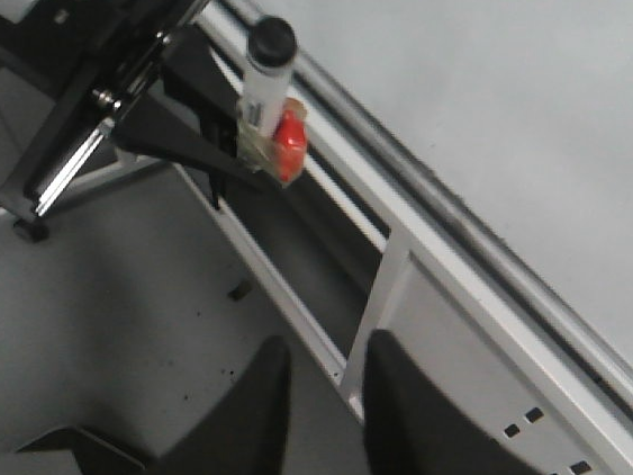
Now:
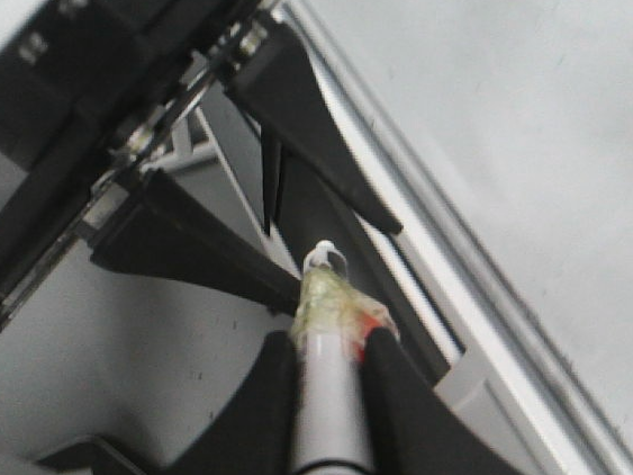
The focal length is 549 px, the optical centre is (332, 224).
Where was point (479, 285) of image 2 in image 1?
[390, 162]
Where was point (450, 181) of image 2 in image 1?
[354, 74]
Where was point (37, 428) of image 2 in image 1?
[11, 431]
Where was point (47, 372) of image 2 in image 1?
[15, 377]
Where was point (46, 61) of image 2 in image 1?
moved
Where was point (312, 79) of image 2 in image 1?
moved
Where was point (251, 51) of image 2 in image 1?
moved
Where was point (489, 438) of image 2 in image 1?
[422, 311]
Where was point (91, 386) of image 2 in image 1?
[61, 385]
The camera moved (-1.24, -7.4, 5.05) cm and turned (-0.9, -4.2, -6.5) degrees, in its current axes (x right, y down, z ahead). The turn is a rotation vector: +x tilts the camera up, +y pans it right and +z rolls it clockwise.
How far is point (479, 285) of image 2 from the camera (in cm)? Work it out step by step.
Same point in image 1: (390, 162)
Lens distortion: small
With the camera's turn undone = (390, 162) rotated by (0.9, 4.2, 6.5) degrees = (438, 162)
Disparity in y = 162 − 285 = -123 px
Pixels from centre = 162 − 224 = -62 px
Depth = (focal length × move down − pixels from centre × move ahead) ÷ disparity = (549 × (-7.4) − (-62) × 5.05) ÷ (-123) = (-4062.6 − (-313.1)) ÷ (-123) = -3749.5 ÷ (-123) = 30.5 cm
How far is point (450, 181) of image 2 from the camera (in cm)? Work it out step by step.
Same point in image 1: (354, 74)
Lens distortion: small
With the camera's turn undone = (354, 74) rotated by (0.9, 4.2, 6.5) degrees = (412, 69)
Disparity in y = 69 − 181 = -112 px
Pixels from centre = 69 − 224 = -155 px
Depth = (focal length × move down − pixels from centre × move ahead) ÷ disparity = (549 × (-7.4) − (-155) × 5.05) ÷ (-112) = (-4062.6 − (-782.75)) ÷ (-112) = -3279.85 ÷ (-112) = 29.3 cm
